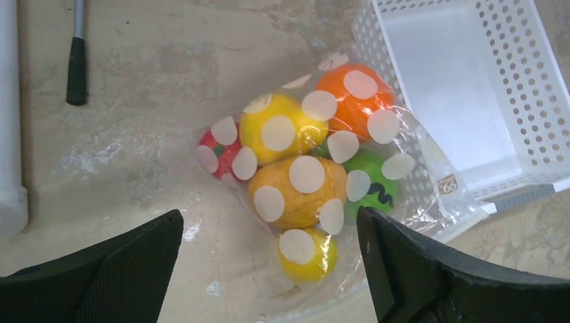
Q: Distance the end effector must still advance to draw even with the green fruit seen at <380, 196>?
1. 7.8 centimetres
2. 1.9 centimetres
3. 1.0 centimetres
4. 3.9 centimetres
A: 1. 7.8 centimetres
Q: teleop check: sideways distance from claw to the green fruit seen at <380, 196>?
1. right by 9.5 centimetres
2. left by 9.5 centimetres
A: 1. right by 9.5 centimetres
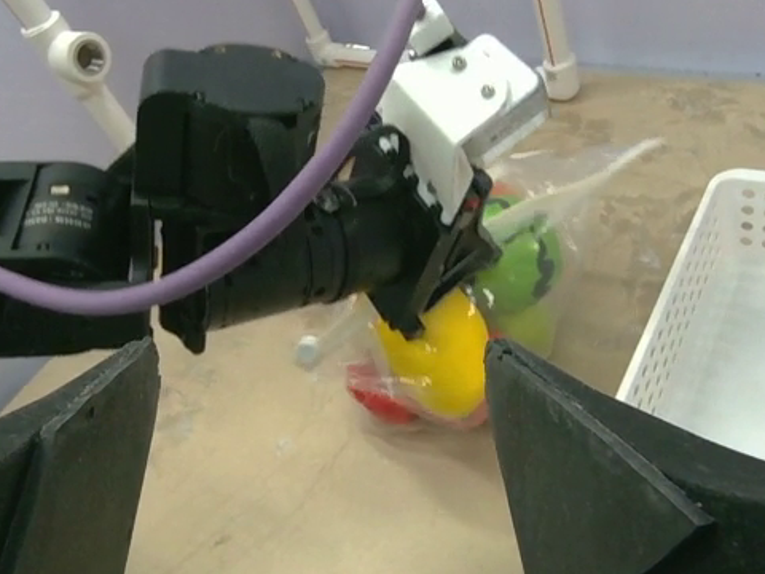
Q: Distance the end effector must still advance to draw even with the green fruit seen at <517, 281>?
1. 37.0 centimetres
2. 6.0 centimetres
3. 20.1 centimetres
4. 11.0 centimetres
A: 3. 20.1 centimetres
Q: teleop check: sideways distance from claw to the green fruit seen at <517, 281>?
1. left by 12.1 centimetres
2. right by 12.1 centimetres
A: 2. right by 12.1 centimetres
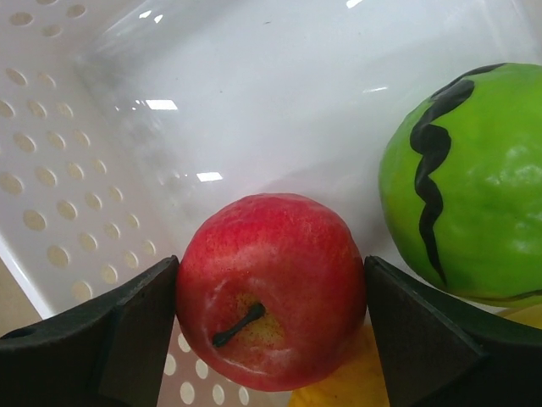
Q: Distance the end effector must still advance to draw even with the white basket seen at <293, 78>?
1. 4.3 centimetres
2. 7.6 centimetres
A: 2. 7.6 centimetres
Q: teleop check: sideways distance from claw to the yellow fruit seen at <353, 387>?
1. left by 3.1 centimetres
2. right by 3.1 centimetres
A: 2. right by 3.1 centimetres
